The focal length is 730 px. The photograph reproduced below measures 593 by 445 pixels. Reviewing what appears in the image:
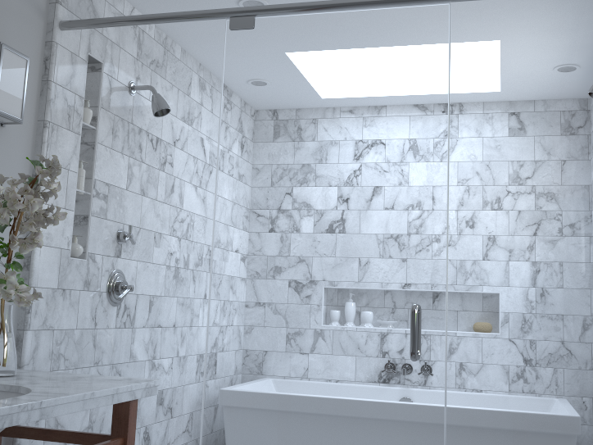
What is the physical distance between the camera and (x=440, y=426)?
5273mm

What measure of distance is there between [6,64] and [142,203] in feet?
12.3

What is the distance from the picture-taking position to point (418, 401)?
237 inches

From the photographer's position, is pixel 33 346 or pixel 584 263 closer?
pixel 33 346

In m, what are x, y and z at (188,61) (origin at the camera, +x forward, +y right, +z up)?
(7.34, -1.09, 1.63)

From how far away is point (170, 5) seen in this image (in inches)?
136

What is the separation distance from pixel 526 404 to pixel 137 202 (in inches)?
144

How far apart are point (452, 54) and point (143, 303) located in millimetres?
4135

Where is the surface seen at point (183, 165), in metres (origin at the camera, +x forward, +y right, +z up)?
(6.72, -1.05, 0.53)

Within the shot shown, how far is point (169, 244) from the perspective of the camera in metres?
6.22

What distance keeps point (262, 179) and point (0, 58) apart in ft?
16.5

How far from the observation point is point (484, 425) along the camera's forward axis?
17.2ft

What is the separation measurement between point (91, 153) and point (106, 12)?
10.5 feet

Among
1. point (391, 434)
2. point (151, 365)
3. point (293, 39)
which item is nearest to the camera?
point (391, 434)

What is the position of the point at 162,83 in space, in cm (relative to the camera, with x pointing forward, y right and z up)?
(700, -130, 135)

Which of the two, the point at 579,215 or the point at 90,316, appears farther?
the point at 579,215

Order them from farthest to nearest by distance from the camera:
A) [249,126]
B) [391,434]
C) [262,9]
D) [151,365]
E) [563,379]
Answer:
[249,126] > [563,379] > [151,365] > [391,434] > [262,9]

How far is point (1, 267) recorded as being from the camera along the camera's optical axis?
2.65m

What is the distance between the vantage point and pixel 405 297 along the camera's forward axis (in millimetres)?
6596

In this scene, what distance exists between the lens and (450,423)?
526 cm

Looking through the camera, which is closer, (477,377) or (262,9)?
(262,9)

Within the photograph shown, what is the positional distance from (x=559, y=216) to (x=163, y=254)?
12.0ft

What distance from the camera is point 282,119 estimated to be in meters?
7.78
